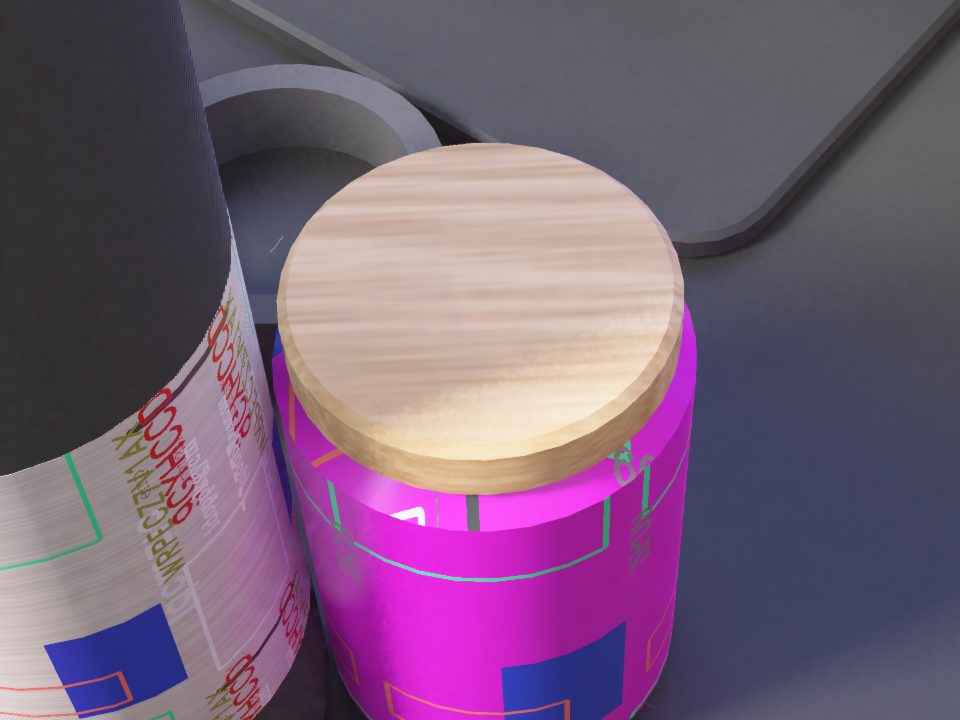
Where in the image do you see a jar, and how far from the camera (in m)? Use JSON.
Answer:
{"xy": [489, 433], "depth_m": 0.311}

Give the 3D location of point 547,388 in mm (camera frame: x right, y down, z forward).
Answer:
(12, 5, 316)

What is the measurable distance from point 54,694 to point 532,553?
9.3 centimetres

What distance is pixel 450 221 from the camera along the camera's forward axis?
34.1cm

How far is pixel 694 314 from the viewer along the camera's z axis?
1.607 ft

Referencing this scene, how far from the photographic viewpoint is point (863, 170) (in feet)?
1.702

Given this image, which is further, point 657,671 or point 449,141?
point 449,141

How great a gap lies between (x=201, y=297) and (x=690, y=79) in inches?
10.73

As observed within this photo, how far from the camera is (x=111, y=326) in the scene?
0.269 metres

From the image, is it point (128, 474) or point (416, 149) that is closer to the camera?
point (128, 474)

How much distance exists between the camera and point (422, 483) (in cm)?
31.9

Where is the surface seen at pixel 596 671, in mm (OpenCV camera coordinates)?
(24, 65, 379)

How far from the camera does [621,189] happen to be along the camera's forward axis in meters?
0.344

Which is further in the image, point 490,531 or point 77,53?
point 490,531

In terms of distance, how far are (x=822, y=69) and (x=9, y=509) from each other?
12.57 inches

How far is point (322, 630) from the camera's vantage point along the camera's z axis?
42.1 cm

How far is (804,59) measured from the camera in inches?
20.97

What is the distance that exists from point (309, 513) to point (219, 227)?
3.23 inches
